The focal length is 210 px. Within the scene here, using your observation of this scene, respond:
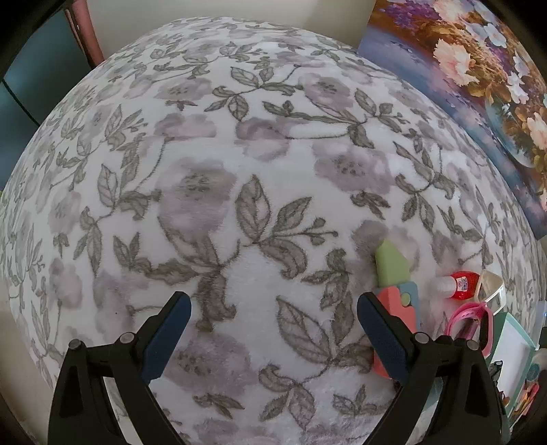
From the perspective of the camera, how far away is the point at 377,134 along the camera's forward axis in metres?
0.180

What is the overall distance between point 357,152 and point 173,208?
164mm

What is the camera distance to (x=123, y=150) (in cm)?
16.0

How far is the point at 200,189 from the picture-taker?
15.2 cm

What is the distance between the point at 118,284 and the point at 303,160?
0.181 meters

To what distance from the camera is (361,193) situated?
16.0cm

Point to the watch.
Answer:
[473, 320]

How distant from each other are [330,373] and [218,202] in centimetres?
15.1

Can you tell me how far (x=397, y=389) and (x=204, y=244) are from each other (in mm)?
200

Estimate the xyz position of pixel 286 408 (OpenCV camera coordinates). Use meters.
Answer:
(0.010, 0.126, 0.114)

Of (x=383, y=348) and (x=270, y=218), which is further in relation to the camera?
(x=270, y=218)

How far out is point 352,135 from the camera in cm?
17.6

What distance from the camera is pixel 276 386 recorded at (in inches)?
4.70

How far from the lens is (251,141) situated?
0.165 metres

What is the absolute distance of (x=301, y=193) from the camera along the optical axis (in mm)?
157

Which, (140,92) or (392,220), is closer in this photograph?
(392,220)

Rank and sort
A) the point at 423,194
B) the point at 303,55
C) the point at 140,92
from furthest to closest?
1. the point at 303,55
2. the point at 140,92
3. the point at 423,194

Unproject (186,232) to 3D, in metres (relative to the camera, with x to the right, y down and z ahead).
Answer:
(-0.063, -0.002, 0.144)
